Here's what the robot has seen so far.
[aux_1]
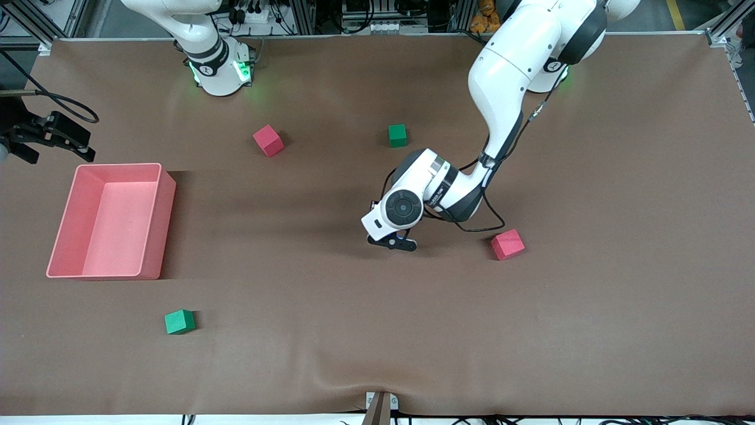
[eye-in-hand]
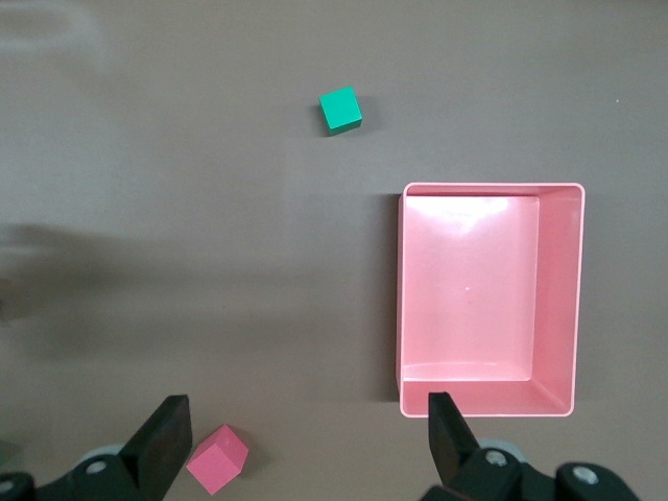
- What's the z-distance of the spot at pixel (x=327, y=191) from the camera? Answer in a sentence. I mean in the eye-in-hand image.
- From the lens, the spot at pixel (x=327, y=191) is about 62.7 centimetres away.
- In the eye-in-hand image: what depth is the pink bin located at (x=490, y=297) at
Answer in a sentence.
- Looking through the camera, the pink bin located at (x=490, y=297) is about 63.6 centimetres away.
